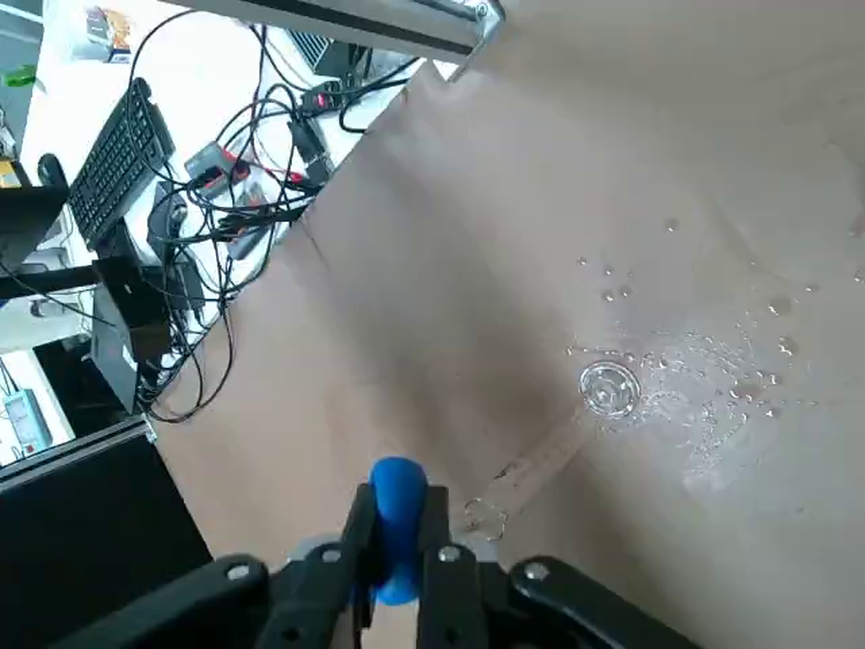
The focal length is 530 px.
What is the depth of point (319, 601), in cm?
9.0
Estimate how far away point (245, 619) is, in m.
0.100
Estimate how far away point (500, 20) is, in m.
0.479
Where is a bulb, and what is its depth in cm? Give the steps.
Location: (395, 519)
Edge pixels: (398, 457), (398, 605)
Apparent size = 605 − 457 = 148 px
True size ≈ 3.7 cm
Distance from the camera = focal length × true size ÷ apparent size = 530 × 3.7 ÷ 148 = 13.2 cm
